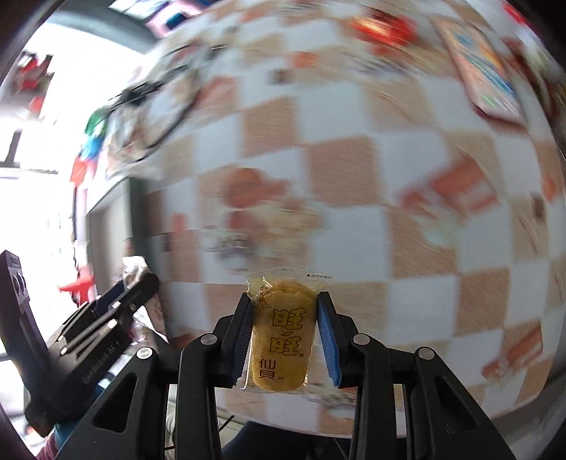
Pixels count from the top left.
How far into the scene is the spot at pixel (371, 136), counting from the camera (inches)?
6.6 inches.
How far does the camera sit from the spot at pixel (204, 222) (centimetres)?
23.9 centimetres.
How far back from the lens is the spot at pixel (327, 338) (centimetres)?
8.4 centimetres.
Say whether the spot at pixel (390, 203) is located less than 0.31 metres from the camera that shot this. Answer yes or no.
Yes.
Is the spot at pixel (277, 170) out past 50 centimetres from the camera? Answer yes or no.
No.
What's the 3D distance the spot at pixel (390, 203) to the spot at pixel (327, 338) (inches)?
5.2 inches.
